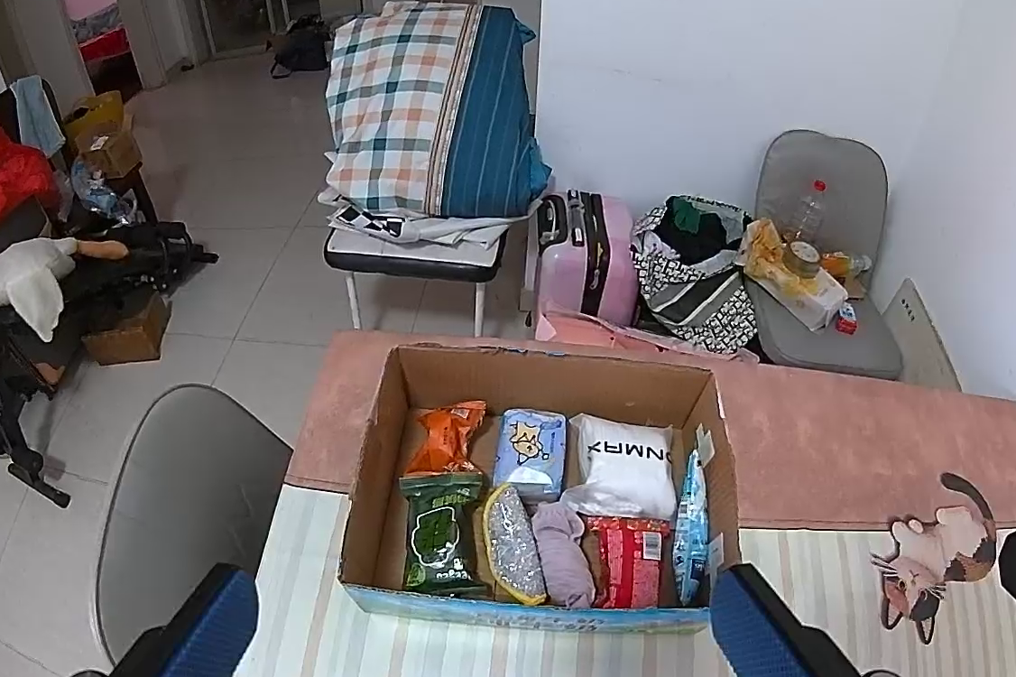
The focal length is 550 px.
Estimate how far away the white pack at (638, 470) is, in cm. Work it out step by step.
Real size ≈ 9.4 cm
Opposite edges: (578, 463), (671, 475)
Size in pixels = √((671 - 578)² + (475 - 463)²) = 94 px
Depth = focal length × real size / size in pixels = 550 × 9.4 / 94 = 55.0 cm
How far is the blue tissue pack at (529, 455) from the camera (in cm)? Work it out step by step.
Real size ≈ 7.2 cm
Opposite edges: (495, 452), (564, 459)
Size in pixels = √((564 - 495)² + (459 - 452)²) = 69 px
Depth = focal length × real size / size in pixels = 550 × 7.2 / 69 = 57.4 cm
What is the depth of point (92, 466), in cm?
140.0
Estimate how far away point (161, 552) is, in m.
0.47
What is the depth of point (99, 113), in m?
2.18
